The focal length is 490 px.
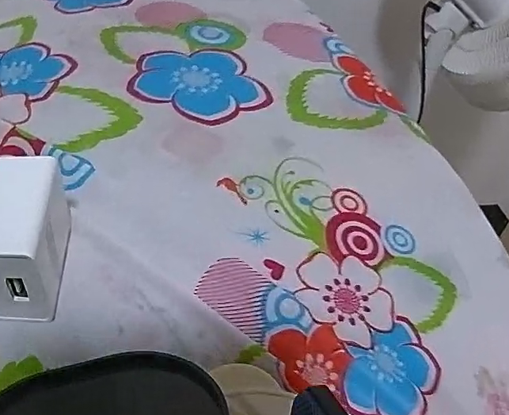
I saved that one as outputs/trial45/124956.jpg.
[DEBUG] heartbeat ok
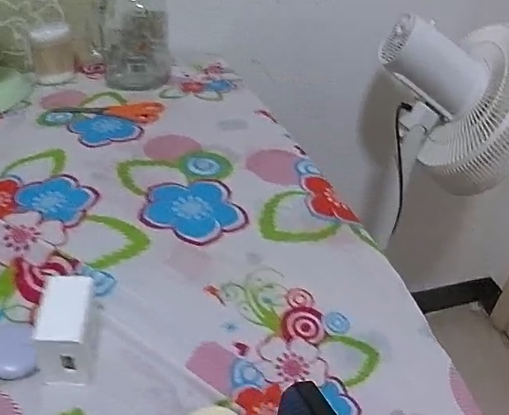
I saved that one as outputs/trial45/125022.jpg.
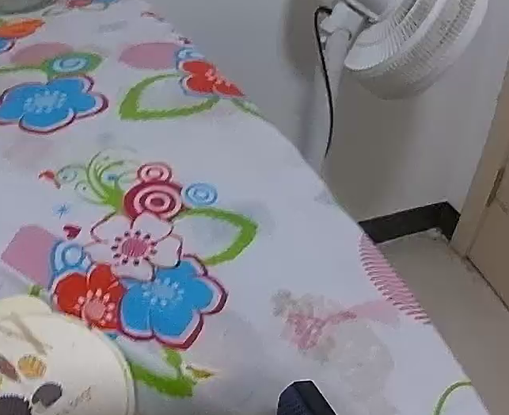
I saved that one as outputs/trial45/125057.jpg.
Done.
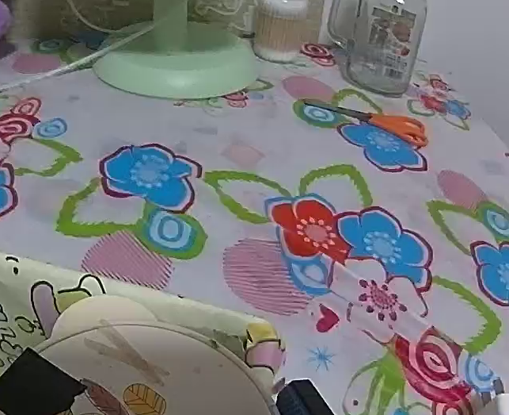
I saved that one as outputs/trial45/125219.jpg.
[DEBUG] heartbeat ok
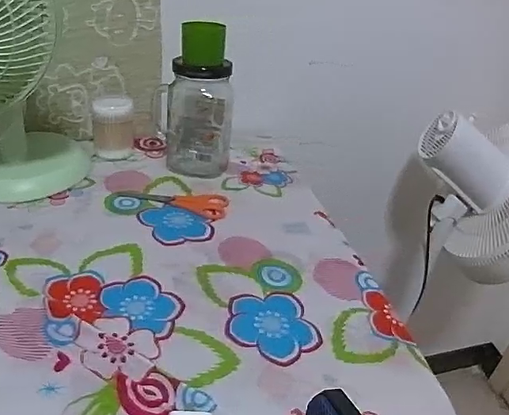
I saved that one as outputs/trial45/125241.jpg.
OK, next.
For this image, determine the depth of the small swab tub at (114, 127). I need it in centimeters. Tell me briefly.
It's roughly 60.9 centimetres from the lens.

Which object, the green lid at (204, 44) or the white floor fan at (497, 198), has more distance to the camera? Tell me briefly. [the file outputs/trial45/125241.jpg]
That would be the white floor fan.

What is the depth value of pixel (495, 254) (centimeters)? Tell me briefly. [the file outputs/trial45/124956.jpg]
Roughly 21.5 centimetres.

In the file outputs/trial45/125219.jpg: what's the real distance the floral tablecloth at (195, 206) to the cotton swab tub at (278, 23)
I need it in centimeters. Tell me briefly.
Roughly 28.8 centimetres.

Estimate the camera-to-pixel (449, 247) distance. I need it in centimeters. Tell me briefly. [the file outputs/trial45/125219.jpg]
Its depth is about 34.5 centimetres.

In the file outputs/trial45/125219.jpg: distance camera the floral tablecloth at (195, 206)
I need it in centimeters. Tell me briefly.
Looks like 32.9 centimetres.

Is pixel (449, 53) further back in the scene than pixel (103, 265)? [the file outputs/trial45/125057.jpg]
yep

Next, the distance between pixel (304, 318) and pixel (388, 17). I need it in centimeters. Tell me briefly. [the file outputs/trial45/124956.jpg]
I'd say 72.1 centimetres.

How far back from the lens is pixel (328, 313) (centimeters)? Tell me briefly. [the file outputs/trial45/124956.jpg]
Around 17.6 centimetres.

